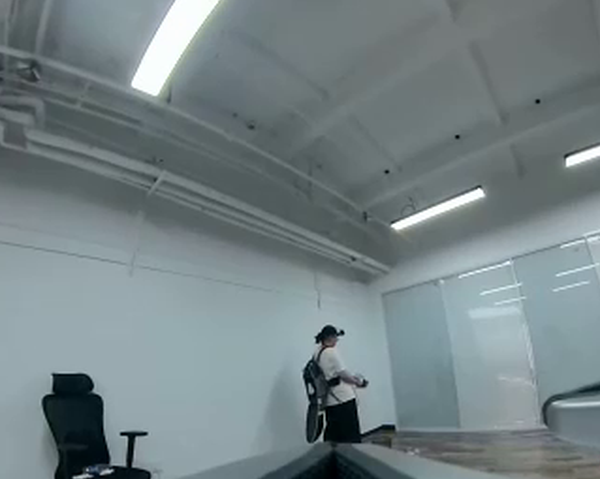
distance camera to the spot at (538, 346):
2.642 m
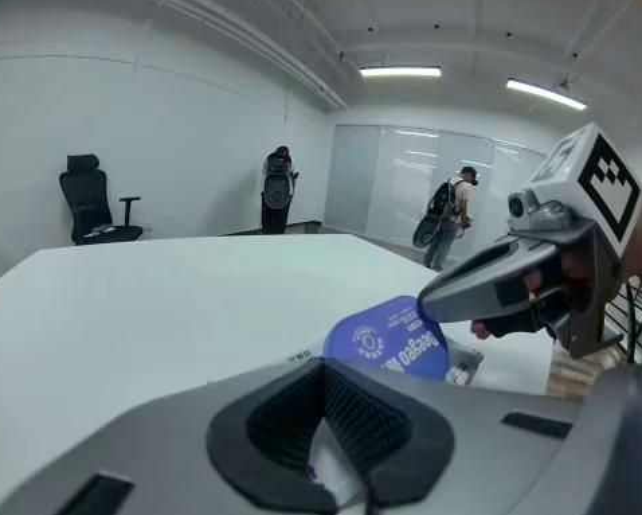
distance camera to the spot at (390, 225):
3.920 m
